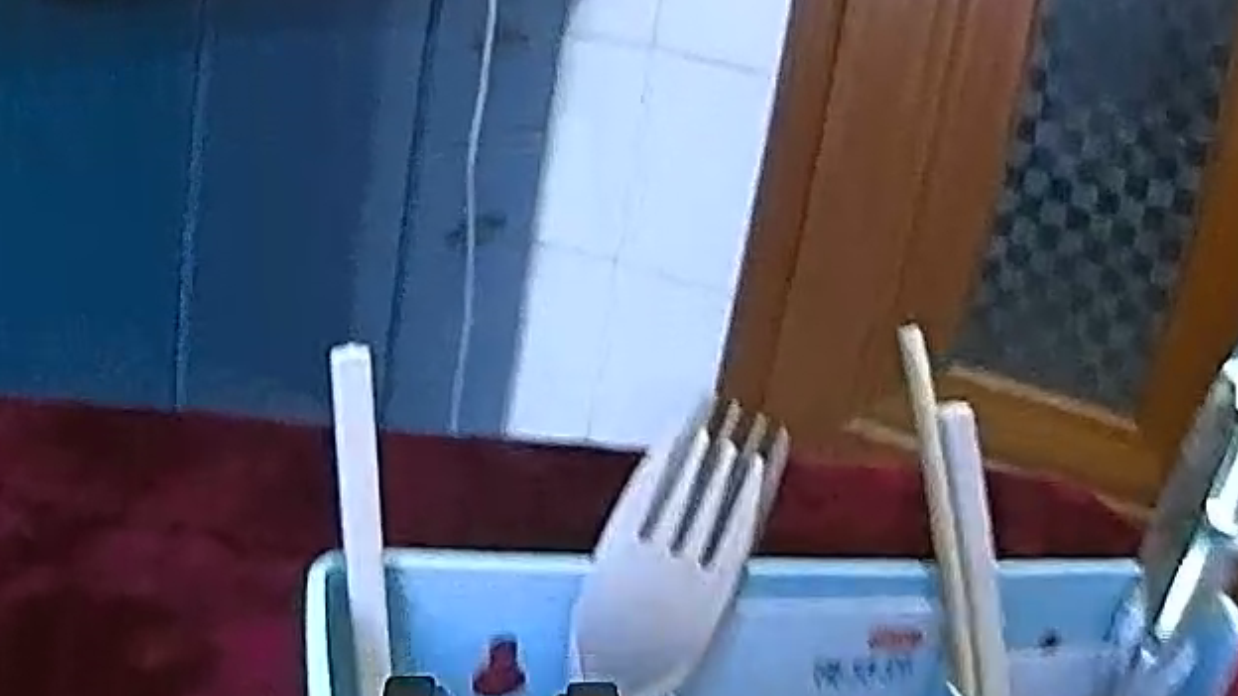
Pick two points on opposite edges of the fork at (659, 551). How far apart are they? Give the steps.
True size: about 2.7 cm
Opposite edges: (606, 527), (738, 588)
Size in pixels = sqrt((738 - 606)^2 + (588 - 527)^2) = 145 px
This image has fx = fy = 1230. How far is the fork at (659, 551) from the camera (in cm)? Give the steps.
Depth = focal length * true size / size in pixels = 1230 * 2.7 / 145 = 22.9 cm
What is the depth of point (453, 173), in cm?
139.9
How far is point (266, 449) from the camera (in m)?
0.48
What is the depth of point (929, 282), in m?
1.52
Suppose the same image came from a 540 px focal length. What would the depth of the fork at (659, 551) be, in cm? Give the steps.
Depth = focal length * true size / size in pixels = 540 * 2.7 / 145 = 10.1 cm
